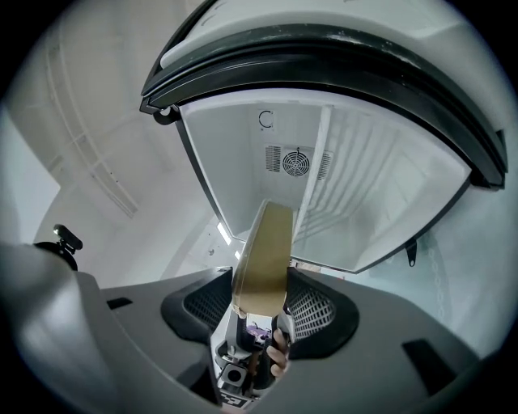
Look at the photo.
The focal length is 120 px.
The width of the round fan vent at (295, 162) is 76 mm.
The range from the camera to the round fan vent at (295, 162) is 336 mm.
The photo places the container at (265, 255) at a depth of 110 mm.
